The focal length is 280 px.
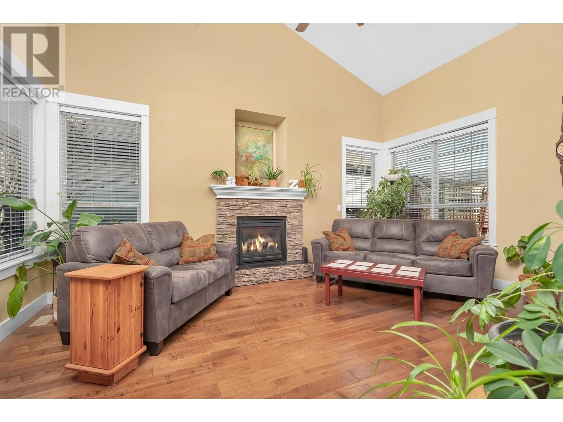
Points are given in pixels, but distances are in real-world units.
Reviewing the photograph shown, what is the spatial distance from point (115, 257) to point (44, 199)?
1.80 metres

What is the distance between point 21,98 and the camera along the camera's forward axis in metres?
2.83

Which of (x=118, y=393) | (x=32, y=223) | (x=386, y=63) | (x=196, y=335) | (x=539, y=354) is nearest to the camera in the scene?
(x=539, y=354)

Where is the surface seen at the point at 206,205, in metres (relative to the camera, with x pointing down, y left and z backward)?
(-0.08, 1.12, -4.14)

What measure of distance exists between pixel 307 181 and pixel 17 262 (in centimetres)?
376

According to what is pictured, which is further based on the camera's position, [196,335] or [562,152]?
[562,152]

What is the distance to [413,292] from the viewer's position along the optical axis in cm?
268

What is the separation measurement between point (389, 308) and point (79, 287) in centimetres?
280

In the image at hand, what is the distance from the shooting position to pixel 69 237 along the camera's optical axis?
2.82m

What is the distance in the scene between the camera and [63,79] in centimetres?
331

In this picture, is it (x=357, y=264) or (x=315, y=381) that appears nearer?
(x=315, y=381)

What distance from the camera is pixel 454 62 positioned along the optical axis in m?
4.29

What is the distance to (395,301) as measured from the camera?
3.25 meters

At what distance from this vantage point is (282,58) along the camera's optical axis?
472 centimetres

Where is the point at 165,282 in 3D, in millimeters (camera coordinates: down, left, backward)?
(543, 881, -2088)

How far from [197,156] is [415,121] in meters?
3.85

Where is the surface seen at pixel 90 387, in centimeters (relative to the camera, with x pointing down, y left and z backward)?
(103, 112, -162)

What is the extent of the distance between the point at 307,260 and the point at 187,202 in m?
2.17

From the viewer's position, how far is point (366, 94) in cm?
549

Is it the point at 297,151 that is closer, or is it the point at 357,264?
the point at 357,264

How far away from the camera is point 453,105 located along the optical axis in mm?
4309

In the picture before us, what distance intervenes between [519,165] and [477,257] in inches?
56.2

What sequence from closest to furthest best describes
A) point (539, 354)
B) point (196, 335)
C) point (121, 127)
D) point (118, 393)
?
1. point (539, 354)
2. point (118, 393)
3. point (196, 335)
4. point (121, 127)
